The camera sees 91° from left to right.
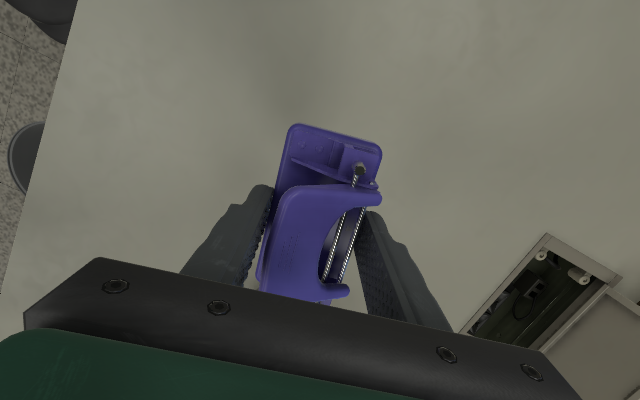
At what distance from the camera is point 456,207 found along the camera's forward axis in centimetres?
37.7

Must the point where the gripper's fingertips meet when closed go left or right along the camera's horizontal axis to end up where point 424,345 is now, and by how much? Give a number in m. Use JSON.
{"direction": "right", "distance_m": 0.027}

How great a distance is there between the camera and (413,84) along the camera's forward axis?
330 mm

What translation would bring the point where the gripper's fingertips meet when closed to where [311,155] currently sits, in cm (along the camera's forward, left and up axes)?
(-1.9, 0.1, 3.4)

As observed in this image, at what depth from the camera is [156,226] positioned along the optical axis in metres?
0.38

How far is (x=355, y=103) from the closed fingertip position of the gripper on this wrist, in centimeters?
19.2

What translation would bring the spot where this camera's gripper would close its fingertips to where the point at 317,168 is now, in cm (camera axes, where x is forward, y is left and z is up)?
(-2.9, -0.2, 2.6)

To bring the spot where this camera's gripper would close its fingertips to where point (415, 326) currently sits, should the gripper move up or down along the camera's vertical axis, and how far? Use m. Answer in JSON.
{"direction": "down", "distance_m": 0.021}

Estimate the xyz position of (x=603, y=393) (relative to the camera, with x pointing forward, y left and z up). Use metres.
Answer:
(0.375, -0.338, -0.230)

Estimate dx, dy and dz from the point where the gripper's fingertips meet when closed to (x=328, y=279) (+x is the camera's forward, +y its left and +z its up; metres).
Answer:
(0.001, -0.008, -0.037)

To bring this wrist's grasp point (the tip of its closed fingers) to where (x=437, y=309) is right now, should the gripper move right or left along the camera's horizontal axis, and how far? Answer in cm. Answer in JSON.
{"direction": "right", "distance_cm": 4.2}

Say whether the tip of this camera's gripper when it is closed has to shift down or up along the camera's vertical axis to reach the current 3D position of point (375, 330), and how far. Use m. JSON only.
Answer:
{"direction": "down", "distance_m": 0.019}

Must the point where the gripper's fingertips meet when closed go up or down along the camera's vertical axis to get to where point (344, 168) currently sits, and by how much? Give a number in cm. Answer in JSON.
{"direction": "up", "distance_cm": 2.5}

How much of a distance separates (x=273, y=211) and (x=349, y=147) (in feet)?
0.19

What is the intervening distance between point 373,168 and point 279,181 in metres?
0.05

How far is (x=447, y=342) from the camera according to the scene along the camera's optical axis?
74 mm

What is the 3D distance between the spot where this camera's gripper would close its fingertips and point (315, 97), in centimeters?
19.0

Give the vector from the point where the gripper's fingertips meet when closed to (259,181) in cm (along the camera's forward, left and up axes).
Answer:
(17.8, 6.7, 3.1)

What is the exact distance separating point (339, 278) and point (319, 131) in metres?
0.08

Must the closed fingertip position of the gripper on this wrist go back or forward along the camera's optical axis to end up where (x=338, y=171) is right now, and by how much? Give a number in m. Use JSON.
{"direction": "back", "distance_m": 0.030}
